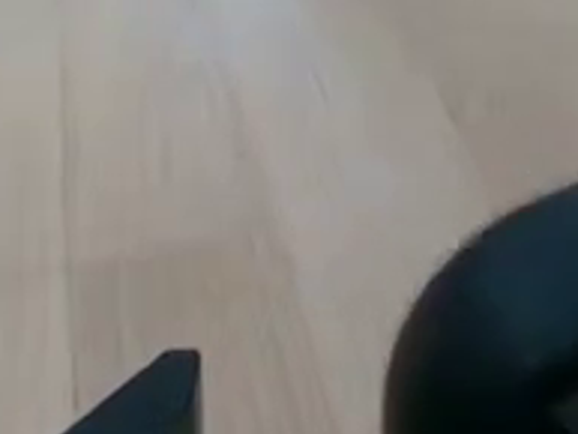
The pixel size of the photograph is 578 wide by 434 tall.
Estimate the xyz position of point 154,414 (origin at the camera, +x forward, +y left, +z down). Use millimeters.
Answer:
(87, 12, 18)

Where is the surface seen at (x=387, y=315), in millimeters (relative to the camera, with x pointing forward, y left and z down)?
(196, -19, 19)

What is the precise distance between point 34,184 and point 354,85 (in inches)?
3.34

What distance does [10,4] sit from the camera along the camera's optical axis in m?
0.313

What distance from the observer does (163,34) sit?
286 millimetres

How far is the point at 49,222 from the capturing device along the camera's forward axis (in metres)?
0.228

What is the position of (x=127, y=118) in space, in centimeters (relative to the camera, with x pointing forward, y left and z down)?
(25.6, 4.2, -2.6)

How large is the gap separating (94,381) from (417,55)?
12.5 cm

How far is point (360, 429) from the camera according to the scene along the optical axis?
0.176 metres

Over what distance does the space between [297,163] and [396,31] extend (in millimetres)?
60

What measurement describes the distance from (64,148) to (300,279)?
0.265ft

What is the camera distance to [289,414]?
0.592 ft

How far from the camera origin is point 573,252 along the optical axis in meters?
0.069

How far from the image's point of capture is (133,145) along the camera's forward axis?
0.814 ft

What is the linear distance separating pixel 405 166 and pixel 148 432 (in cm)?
15.4

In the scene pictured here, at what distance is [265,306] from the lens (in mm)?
201

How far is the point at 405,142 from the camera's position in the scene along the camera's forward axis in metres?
0.235

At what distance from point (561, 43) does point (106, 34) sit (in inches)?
5.05
